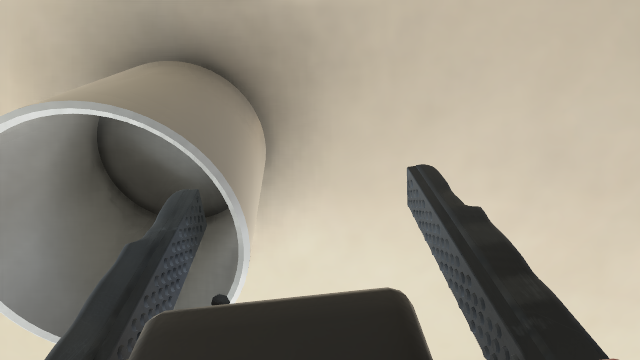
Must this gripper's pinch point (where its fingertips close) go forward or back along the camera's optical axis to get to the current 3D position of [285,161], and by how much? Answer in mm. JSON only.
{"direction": "forward", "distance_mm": 55}

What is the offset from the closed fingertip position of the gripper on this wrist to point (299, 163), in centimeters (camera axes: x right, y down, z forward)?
(-0.5, -1.5, 5.6)

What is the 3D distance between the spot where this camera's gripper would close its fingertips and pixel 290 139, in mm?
58

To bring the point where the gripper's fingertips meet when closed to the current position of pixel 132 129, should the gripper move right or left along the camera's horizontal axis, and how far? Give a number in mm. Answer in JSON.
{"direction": "left", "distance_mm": 85}

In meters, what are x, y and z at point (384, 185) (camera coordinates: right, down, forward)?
(0.035, 0.003, 0.231)

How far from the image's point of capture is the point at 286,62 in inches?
8.01

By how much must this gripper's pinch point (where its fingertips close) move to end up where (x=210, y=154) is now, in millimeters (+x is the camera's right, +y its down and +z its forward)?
(-26, -14, -44)

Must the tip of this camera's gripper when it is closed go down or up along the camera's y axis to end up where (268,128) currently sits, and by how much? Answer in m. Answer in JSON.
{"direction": "up", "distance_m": 0.033}

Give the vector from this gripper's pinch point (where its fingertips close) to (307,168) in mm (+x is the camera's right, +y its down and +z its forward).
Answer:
(-1, -13, 57)

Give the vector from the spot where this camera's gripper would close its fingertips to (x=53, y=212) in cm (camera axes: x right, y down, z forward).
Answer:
(-10.2, 0.7, 0.4)

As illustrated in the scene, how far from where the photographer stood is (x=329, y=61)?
204mm

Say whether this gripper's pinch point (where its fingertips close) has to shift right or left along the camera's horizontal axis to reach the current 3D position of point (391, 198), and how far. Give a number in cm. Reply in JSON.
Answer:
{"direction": "right", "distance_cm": 4.5}

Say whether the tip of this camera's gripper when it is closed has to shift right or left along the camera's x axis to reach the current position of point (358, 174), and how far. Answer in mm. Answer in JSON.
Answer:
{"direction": "right", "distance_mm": 27}

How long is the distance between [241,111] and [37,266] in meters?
0.10

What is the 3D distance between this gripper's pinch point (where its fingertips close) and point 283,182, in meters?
0.06

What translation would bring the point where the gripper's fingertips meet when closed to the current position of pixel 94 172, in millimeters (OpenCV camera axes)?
(-103, -10, 37)

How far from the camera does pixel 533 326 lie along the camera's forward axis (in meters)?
0.08

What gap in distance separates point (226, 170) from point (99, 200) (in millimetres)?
107

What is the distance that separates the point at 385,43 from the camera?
0.20 metres

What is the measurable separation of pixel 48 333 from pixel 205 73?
0.382 feet
